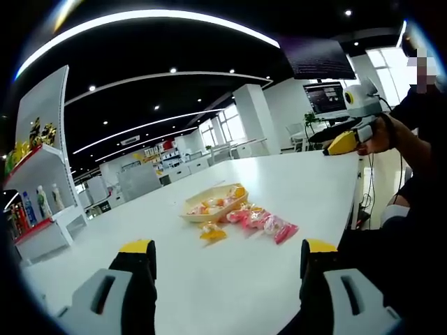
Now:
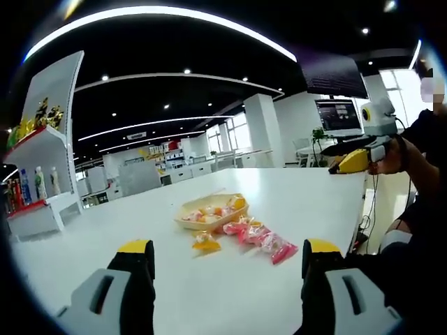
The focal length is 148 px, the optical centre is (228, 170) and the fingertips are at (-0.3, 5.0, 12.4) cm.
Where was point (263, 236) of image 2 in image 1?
[265, 219]
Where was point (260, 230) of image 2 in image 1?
[261, 214]
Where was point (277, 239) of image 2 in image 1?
[278, 220]
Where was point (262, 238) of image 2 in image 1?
[263, 221]
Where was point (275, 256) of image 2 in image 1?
[278, 236]
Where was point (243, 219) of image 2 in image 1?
[244, 206]
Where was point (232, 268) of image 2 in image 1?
[239, 252]
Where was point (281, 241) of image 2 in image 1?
[281, 222]
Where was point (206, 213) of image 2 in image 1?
[209, 205]
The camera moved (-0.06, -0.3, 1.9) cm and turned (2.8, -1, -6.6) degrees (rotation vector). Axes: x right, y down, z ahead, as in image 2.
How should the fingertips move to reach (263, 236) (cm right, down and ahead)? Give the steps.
Match in image 1: (265, 219)
Lens distortion: small
Corrected for the turn = (265, 219) rotated by (-2.8, 1, 6.6) degrees = (262, 232)
Parallax in y = 232 − 236 = -4 px, too small to triangulate
Depth by eye ≈ 22.5 cm
Right of the camera ≈ 5.9 cm
Down from the camera ≈ 11.1 cm
Offset = (right, down, depth) − fingertips = (5.9, 11.1, 22.5) − (-0.3, 5.0, 12.4) = (6.2, 6.1, 10.1) cm
If I closed now, would that point be between the fingertips? no
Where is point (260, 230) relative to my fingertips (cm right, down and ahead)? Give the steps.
Match in image 1: (261, 214)
Lens distortion: small
Corrected for the turn = (261, 214) rotated by (-2.8, 1, 6.6) degrees = (258, 226)
Parallax in y = 226 − 230 = -4 px, too small to triangulate
Depth by eye ≈ 25.2 cm
Right of the camera ≈ 5.9 cm
Down from the camera ≈ 11.1 cm
Offset = (right, down, depth) − fingertips = (5.9, 11.1, 25.2) − (-0.3, 5.0, 12.4) = (6.2, 6.1, 12.8) cm
If I closed now, would that point be between the fingertips? no
